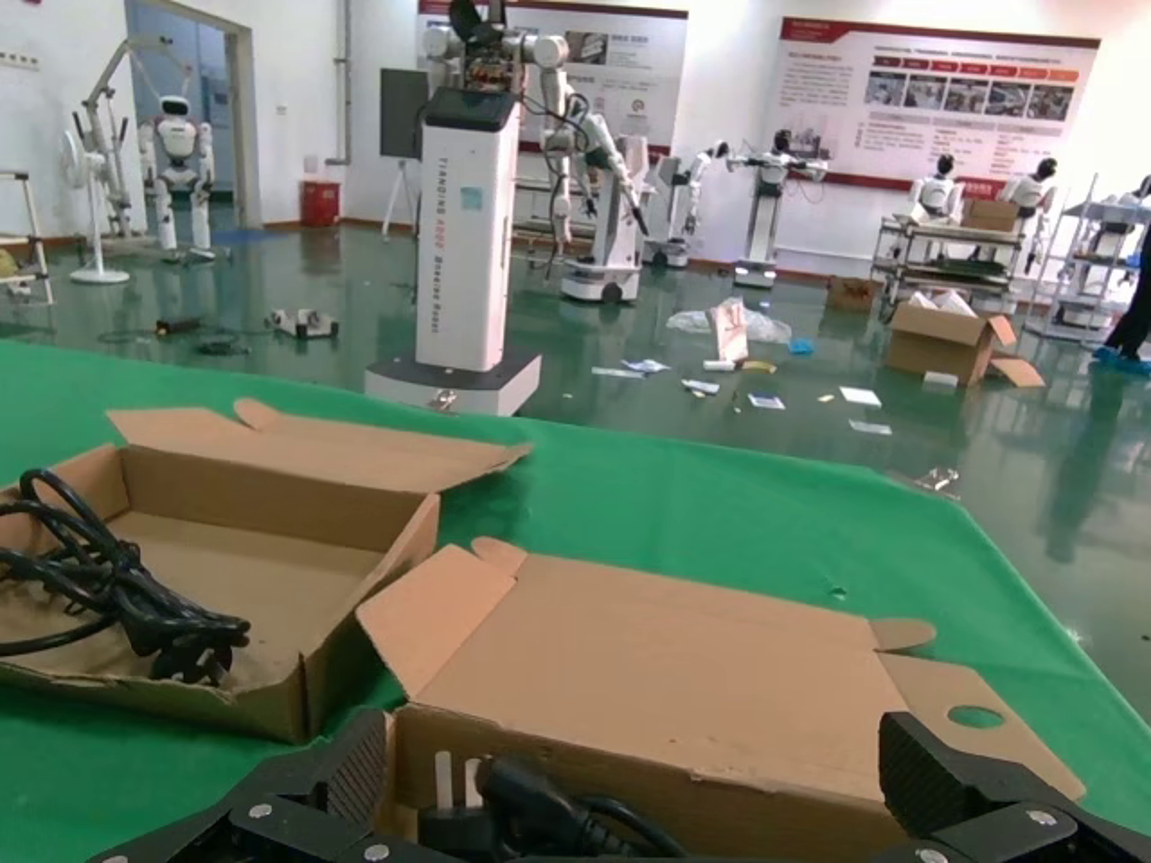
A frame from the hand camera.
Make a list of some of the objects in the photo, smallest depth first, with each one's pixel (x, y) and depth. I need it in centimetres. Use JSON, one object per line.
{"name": "black power plug", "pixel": [466, 831], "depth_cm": 25.8}
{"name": "open brown cardboard box", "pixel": [743, 725], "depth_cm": 31.8}
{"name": "coiled black power cable", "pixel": [99, 574], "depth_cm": 38.9}
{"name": "open brown cardboard box", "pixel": [283, 524], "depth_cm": 50.8}
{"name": "white mobile robot", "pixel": [459, 360], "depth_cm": 267.6}
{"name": "open brown cardboard box", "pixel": [923, 338], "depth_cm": 458.3}
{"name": "white standing fan", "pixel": [81, 169], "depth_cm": 474.3}
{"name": "white humanoid robot", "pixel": [187, 146], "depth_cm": 533.2}
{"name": "metal cart", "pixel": [1081, 311], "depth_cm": 553.4}
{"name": "white humanoid robot", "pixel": [939, 196], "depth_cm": 563.0}
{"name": "white humanoid robot", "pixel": [612, 270], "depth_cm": 564.3}
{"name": "metal cart", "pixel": [907, 258], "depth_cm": 574.2}
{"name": "black tripod screen", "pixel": [403, 94], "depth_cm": 649.0}
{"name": "white humanoid robot", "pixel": [758, 268], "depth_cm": 667.4}
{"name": "red box", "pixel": [319, 200], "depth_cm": 669.4}
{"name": "white humanoid robot", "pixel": [673, 211], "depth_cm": 674.5}

